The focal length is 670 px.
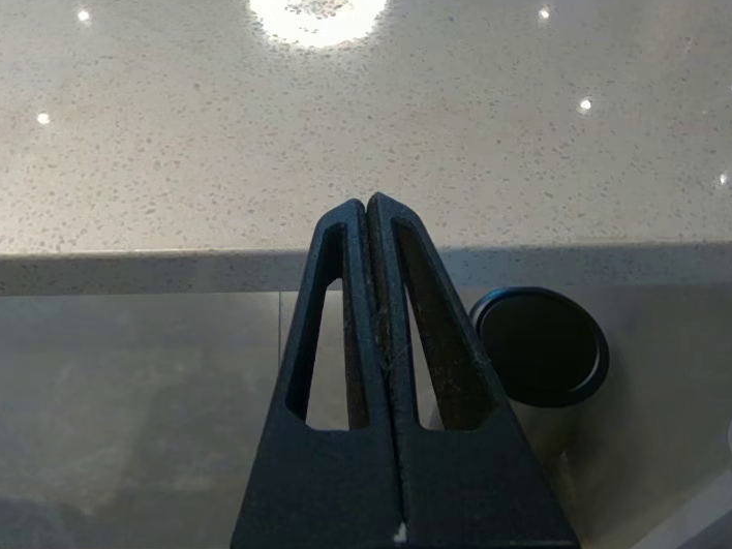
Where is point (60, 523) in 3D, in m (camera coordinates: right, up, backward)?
(-0.485, -0.394, -1.018)

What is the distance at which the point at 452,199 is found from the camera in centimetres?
38.3

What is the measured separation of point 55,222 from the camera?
0.353 m

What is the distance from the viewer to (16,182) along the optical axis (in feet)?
1.214

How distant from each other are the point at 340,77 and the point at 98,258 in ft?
0.681

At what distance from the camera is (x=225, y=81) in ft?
1.441

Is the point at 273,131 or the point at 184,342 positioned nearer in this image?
the point at 273,131

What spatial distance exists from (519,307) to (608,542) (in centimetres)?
37.5

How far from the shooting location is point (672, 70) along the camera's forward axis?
47.4cm

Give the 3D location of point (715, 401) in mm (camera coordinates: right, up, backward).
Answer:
(380, -139, -757)

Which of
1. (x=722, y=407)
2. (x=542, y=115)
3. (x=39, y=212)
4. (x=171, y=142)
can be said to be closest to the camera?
(x=39, y=212)

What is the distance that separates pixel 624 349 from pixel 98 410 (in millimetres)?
857

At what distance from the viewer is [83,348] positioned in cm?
120.2

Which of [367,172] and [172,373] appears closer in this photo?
[367,172]

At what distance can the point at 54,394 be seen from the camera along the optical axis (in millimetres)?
1145

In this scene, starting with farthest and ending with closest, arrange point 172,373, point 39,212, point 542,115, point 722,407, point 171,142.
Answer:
point 172,373
point 722,407
point 542,115
point 171,142
point 39,212

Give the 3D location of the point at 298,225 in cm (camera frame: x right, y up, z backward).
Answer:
(-3.8, 2.7, -36.2)

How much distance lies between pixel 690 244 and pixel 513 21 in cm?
22.8

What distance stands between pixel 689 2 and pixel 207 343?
956mm

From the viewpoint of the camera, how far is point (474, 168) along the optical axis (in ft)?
1.314

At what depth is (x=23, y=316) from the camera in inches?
48.49

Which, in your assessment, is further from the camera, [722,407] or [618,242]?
[722,407]

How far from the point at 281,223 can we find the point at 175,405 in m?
0.880
